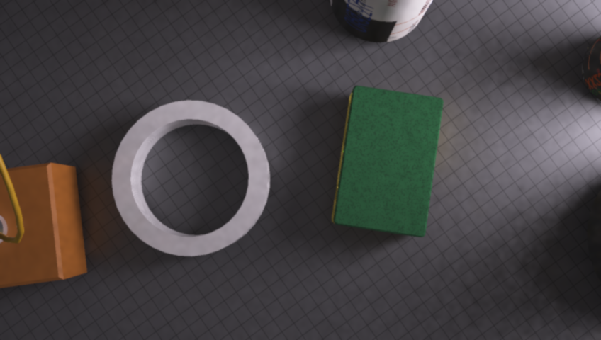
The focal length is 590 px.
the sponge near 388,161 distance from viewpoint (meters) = 0.37
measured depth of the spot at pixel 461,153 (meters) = 0.40
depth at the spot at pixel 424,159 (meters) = 0.37
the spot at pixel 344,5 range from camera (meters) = 0.36
